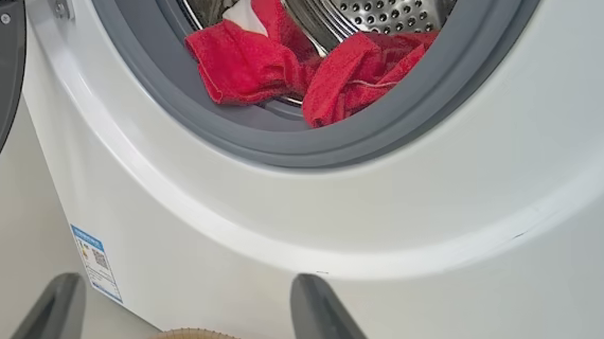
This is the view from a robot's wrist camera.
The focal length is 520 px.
camera range to the clothes at (300, 61) ... 425 millimeters
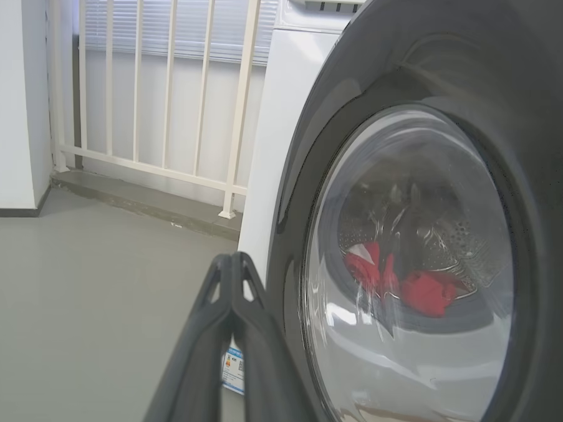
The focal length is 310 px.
camera range to the cream railing at (154, 83) ... 1218 millimeters
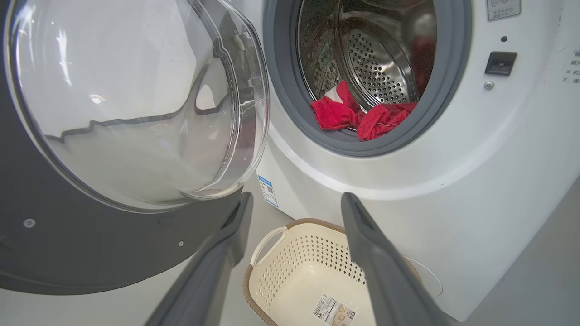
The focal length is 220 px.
camera range to pixel (60, 53) ... 161 millimeters
